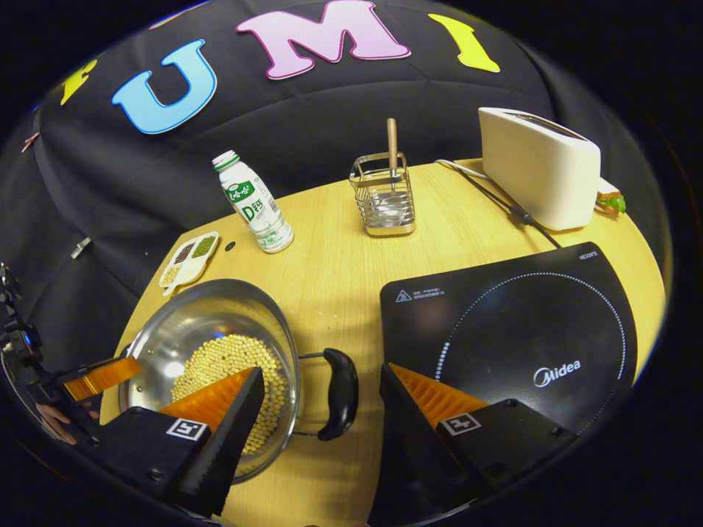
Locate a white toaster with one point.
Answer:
(537, 176)

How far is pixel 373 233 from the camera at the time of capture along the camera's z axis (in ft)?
1.116

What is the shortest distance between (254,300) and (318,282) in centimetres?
10.4

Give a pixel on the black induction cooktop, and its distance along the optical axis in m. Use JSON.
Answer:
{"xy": [508, 337], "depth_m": 0.151}

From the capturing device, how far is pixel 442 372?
5.81 inches

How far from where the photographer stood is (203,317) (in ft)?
0.848

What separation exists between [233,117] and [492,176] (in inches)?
24.44

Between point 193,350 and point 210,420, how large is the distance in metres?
0.244

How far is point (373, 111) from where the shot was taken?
481mm

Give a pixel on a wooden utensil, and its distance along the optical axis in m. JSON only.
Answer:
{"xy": [392, 146], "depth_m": 0.320}

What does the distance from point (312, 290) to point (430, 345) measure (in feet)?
0.597

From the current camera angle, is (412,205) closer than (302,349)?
No

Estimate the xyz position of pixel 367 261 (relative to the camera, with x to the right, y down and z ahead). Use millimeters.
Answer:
(23, -3, 318)

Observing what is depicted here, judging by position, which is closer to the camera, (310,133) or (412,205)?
(412,205)

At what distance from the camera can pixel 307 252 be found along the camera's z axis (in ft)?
1.203

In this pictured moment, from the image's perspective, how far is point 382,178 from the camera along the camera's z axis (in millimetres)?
273

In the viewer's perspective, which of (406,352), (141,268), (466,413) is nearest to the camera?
(466,413)

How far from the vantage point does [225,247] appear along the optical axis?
0.461 meters

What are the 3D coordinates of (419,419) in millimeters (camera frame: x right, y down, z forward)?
(33, 77, 79)

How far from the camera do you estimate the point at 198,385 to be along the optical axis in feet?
0.691

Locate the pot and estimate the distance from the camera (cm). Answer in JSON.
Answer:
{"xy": [193, 322], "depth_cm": 25.6}
